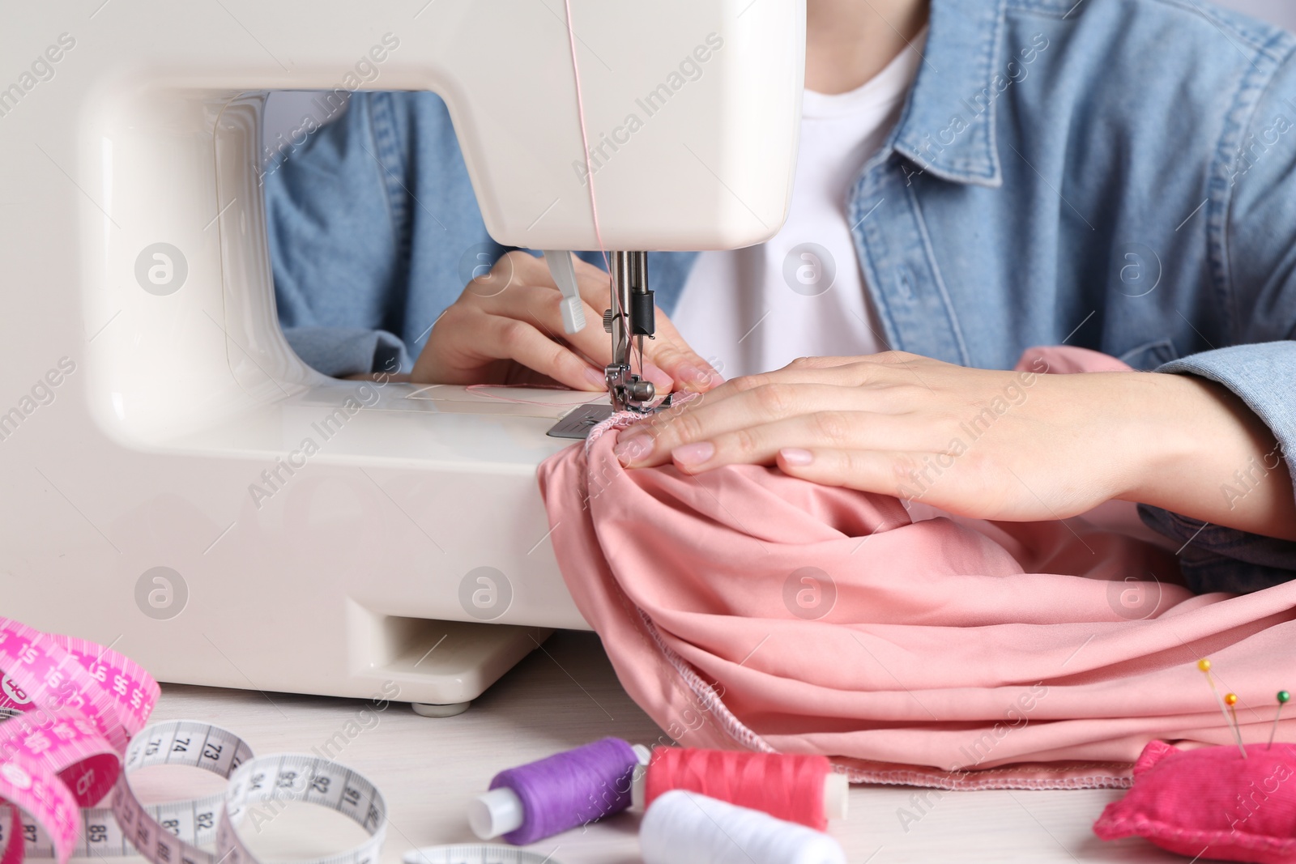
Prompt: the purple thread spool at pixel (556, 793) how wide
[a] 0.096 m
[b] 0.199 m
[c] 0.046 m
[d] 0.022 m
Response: [d]

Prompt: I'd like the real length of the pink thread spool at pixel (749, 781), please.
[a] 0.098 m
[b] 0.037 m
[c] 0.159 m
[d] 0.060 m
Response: [d]

